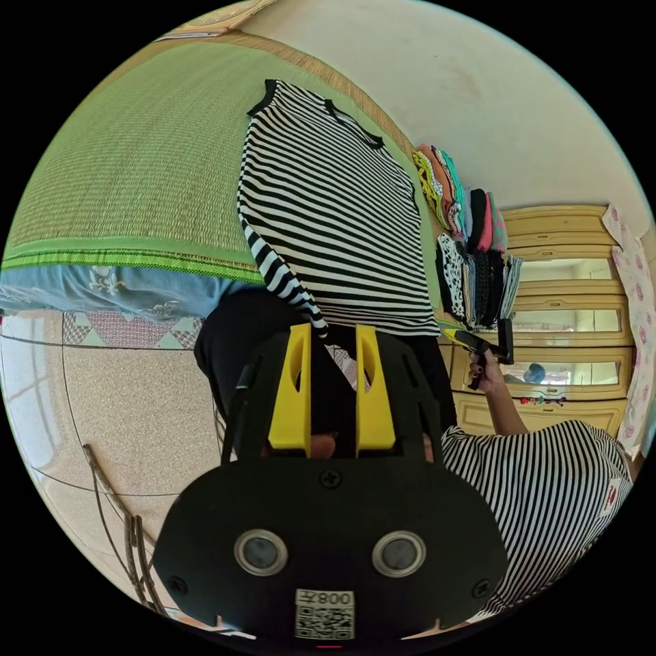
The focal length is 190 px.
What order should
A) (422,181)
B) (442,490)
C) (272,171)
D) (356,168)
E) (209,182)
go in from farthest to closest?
(422,181)
(356,168)
(272,171)
(209,182)
(442,490)

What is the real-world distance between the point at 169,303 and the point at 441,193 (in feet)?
2.951

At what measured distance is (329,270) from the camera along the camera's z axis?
0.256 meters

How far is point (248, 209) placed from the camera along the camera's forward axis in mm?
169

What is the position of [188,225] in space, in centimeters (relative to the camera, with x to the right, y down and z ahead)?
(-13.5, -10.2, 13.2)

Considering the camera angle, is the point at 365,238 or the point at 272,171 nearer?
the point at 272,171

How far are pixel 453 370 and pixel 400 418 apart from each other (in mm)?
1439

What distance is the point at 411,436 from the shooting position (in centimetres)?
6.3

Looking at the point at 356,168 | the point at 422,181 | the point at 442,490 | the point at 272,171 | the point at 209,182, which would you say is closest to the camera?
the point at 442,490

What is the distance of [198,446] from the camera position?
50.7cm

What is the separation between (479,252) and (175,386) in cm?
144.5

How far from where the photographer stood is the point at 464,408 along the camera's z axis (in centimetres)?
112.7

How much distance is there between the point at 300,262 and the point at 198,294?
0.128m

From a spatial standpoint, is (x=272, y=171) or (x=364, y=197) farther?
(x=364, y=197)

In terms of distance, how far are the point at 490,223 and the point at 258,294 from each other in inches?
46.74

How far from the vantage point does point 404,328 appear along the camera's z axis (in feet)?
1.280

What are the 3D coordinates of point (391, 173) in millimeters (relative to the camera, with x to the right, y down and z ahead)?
(163, -446, 411)

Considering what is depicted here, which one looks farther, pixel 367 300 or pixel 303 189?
pixel 367 300

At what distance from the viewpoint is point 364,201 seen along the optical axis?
1.053 feet

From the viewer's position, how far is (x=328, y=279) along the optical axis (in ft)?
0.838

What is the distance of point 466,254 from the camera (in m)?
0.840

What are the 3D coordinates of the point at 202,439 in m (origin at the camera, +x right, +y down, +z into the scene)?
(-0.456, 0.368, 0.522)

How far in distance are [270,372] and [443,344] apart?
1488 millimetres
